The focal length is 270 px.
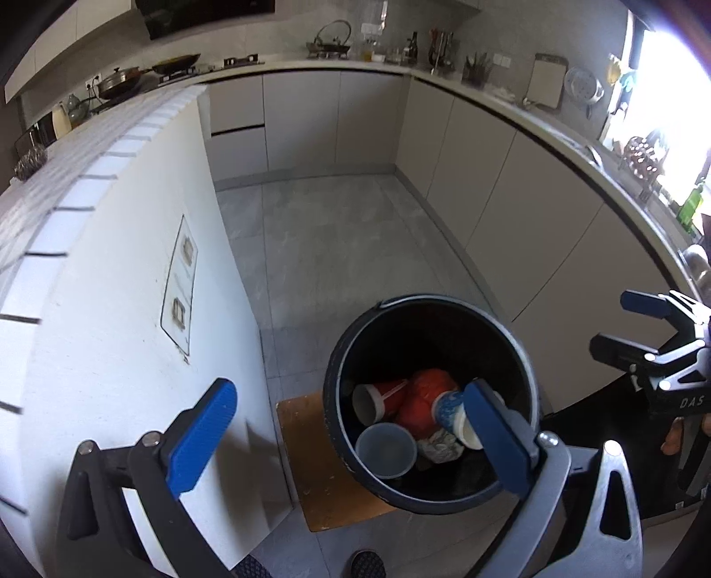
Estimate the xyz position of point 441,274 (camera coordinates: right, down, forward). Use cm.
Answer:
(46.4, -13.8, 125.7)

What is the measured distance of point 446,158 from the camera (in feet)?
3.826

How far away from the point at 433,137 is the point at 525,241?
0.780 metres

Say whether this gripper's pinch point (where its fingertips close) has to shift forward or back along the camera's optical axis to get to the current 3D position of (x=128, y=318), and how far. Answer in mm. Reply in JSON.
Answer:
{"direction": "forward", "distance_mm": 26}

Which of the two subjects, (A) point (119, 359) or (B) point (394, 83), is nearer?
(A) point (119, 359)

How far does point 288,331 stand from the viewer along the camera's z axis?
1027mm

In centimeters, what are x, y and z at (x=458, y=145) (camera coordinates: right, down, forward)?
(53.0, -74.6, 104.9)

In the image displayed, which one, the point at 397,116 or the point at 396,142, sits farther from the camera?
the point at 396,142

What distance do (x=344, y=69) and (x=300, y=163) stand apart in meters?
0.682

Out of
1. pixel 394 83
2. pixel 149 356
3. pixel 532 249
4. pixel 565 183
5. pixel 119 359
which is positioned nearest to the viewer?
pixel 119 359

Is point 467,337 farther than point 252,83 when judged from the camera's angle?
No

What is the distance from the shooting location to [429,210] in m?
1.472

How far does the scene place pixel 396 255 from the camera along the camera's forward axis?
4.287ft

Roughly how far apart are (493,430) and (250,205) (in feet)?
5.410

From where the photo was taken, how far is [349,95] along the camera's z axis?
1.233m

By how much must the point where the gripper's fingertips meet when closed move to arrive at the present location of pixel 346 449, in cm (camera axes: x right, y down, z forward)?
(0.1, 9.3, 8.3)

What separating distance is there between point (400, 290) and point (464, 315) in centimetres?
88.4

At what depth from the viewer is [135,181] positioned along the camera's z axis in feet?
0.501

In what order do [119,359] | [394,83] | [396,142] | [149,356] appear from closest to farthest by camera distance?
[119,359], [149,356], [394,83], [396,142]

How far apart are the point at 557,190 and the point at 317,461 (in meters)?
1.002

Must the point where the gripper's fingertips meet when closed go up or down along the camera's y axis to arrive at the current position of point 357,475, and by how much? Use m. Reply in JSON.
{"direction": "down", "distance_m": 0.114}

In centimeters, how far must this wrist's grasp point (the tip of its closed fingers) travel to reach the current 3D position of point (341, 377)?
14.3

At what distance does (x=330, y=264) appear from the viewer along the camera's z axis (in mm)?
1240

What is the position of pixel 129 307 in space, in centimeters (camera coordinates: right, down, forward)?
(-16.6, 0.3, 15.9)

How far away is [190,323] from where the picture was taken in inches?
12.26

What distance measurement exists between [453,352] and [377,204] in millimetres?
1357

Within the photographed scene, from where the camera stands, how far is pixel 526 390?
247mm
